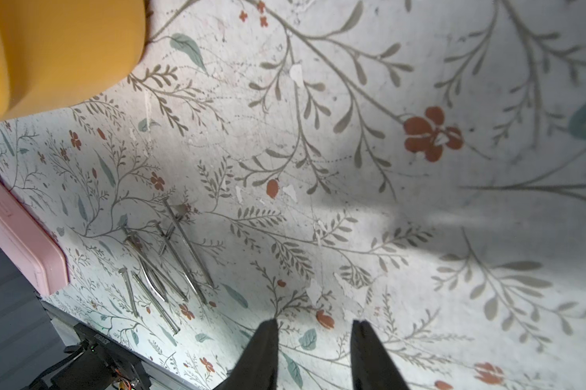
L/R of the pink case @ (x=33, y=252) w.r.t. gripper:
Left.
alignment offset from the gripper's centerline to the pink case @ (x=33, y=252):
Left by 0.363 m; down by 0.134 m.
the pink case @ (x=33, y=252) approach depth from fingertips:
0.198 m.
